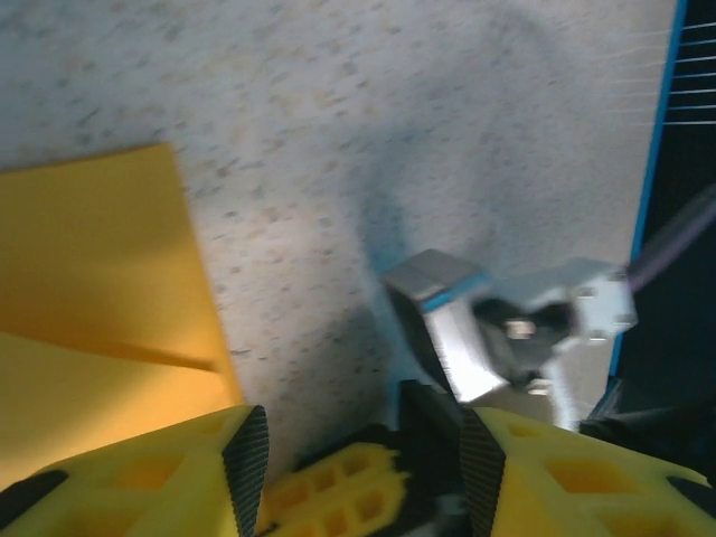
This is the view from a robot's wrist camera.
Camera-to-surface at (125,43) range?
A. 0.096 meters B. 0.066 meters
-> A
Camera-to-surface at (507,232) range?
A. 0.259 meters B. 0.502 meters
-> A
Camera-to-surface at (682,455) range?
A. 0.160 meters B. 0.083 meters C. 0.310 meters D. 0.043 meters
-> A
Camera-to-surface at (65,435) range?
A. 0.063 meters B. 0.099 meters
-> B
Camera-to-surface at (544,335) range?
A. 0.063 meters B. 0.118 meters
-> B
